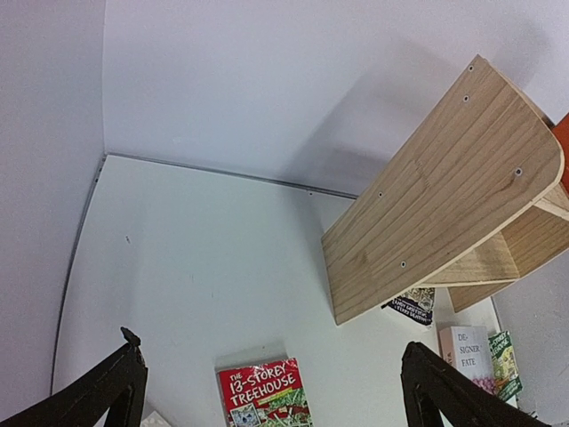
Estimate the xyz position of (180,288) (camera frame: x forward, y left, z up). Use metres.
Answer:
(0.486, 0.163, -0.136)

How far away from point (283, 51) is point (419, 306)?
60.4 cm

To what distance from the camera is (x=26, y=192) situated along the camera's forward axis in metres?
0.257

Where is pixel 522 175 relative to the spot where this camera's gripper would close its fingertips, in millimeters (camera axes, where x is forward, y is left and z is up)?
(155, -263, 88)

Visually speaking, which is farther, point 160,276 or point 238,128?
point 238,128

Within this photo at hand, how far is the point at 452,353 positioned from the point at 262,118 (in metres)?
0.667

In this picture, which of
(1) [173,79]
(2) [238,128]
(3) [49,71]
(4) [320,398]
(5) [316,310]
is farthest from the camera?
(2) [238,128]

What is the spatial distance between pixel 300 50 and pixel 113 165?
437 millimetres

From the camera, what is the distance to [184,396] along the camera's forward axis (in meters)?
0.384

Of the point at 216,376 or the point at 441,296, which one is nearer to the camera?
the point at 216,376

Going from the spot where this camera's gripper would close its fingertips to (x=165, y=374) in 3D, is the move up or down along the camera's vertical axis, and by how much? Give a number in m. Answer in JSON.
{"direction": "down", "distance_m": 0.199}

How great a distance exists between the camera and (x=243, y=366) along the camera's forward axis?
445 millimetres

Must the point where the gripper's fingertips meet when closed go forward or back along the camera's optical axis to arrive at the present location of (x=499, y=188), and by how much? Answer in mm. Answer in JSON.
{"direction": "forward", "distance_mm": 183}

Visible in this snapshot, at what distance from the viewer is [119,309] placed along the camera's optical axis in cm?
42.4

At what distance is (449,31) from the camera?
43.5 centimetres

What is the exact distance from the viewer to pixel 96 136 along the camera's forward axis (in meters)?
0.508

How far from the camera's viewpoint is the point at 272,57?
1.564 feet

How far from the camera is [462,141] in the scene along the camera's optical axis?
13.05 inches

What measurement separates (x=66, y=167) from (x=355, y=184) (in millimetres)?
658

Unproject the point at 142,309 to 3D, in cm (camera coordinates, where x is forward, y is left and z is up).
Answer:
(44.0, 21.6, -16.3)

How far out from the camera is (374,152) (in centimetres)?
68.9

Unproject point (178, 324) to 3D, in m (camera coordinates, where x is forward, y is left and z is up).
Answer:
(0.449, 0.158, -0.187)

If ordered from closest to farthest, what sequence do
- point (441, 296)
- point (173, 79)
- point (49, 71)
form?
point (49, 71)
point (173, 79)
point (441, 296)

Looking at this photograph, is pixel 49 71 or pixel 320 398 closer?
pixel 49 71

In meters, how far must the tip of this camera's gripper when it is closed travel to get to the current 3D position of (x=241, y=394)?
0.392

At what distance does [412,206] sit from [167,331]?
423 mm

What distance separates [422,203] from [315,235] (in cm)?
30.3
